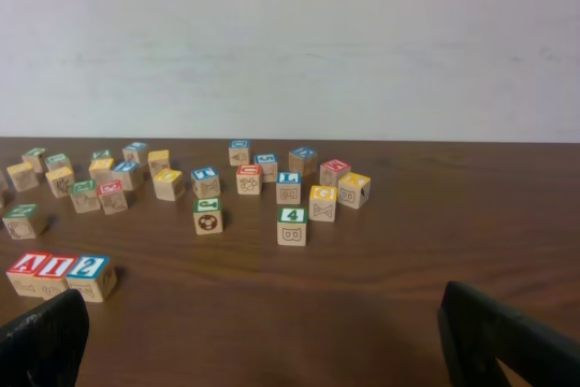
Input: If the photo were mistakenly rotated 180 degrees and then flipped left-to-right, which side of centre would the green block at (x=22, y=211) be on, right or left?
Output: left
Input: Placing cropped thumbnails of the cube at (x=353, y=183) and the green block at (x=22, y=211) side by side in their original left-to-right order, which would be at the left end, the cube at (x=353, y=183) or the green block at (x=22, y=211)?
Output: the green block
